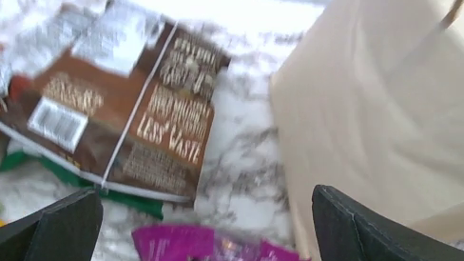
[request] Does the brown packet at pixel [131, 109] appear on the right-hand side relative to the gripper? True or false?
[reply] false
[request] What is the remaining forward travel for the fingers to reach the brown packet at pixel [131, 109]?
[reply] 16.8 cm
